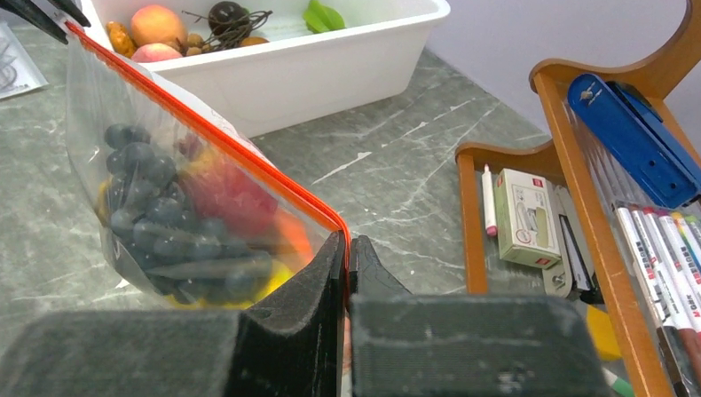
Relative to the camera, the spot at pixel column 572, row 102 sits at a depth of 14.9in.
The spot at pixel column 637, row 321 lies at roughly 9.3in from the camera.
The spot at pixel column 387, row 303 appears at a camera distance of 1.3in.
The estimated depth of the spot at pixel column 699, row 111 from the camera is 17.4in.
